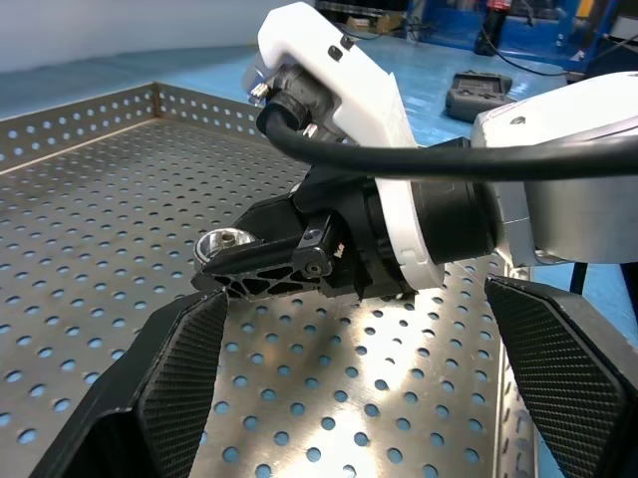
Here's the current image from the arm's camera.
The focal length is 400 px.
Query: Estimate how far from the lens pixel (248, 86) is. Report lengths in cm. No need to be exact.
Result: 13
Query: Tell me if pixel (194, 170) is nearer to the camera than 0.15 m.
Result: No.
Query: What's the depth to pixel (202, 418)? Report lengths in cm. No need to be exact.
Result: 8
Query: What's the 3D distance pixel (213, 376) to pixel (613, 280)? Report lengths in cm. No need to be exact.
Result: 29
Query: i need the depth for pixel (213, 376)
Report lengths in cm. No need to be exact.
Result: 9
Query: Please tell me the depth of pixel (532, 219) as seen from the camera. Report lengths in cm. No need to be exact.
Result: 12
